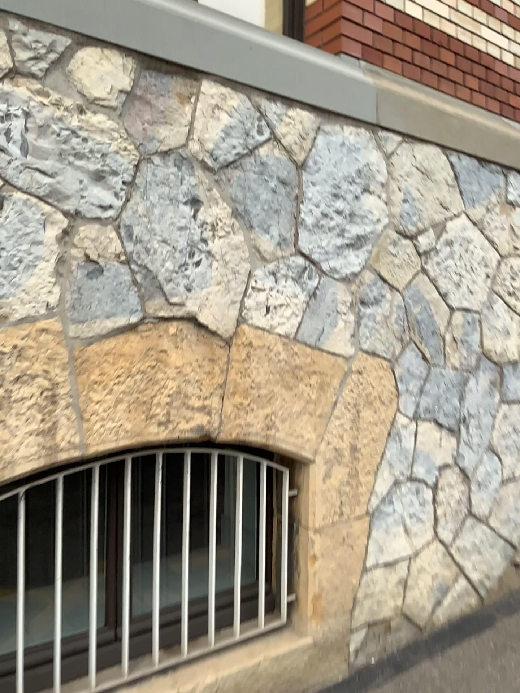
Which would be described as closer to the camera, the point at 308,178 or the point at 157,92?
the point at 157,92

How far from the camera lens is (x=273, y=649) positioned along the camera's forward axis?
212 centimetres

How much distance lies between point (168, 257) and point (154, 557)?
3.23 ft

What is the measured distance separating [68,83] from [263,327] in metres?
0.96

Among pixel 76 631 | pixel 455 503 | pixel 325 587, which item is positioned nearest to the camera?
pixel 76 631

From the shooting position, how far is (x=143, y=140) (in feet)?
5.78

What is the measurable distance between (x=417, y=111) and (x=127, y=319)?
1.62 meters

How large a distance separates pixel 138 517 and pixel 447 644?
4.91ft

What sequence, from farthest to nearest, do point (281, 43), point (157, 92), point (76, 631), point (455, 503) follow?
point (455, 503)
point (281, 43)
point (76, 631)
point (157, 92)

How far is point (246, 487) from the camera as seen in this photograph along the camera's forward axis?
7.00 feet

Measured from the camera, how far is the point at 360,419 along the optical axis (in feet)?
7.54

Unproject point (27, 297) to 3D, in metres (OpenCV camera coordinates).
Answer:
(-0.63, -0.11, 1.56)

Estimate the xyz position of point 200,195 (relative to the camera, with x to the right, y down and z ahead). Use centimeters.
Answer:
(-19, -47, 188)

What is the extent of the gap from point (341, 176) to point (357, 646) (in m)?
1.89

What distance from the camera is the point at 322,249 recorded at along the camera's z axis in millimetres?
2170

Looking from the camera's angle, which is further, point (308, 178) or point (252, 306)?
point (308, 178)

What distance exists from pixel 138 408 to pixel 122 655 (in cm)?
84

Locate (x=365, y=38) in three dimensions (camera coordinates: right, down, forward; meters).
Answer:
(0.46, -1.28, 2.45)

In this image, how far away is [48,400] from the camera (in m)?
1.60

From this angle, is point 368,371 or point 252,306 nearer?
point 252,306

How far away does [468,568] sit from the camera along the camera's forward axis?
9.04 ft

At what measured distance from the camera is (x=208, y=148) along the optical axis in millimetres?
1891

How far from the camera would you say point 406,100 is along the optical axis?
8.10 ft
